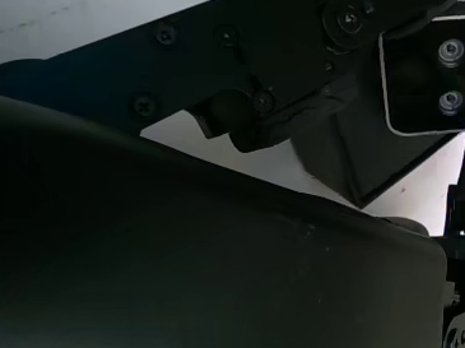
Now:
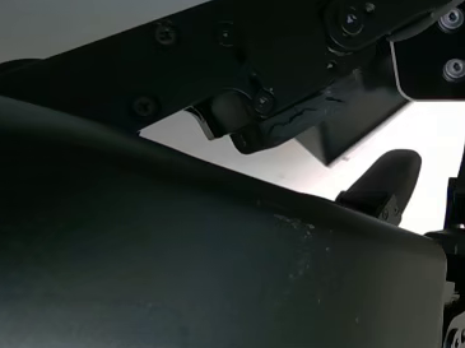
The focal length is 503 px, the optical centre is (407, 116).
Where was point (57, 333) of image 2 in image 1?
on the gripper
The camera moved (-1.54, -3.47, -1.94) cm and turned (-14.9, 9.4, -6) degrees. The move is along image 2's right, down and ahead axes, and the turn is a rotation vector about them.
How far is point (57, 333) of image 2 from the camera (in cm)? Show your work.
In image 1: it moves with the camera, so can't triangulate
Depth ≈ 4.7 cm
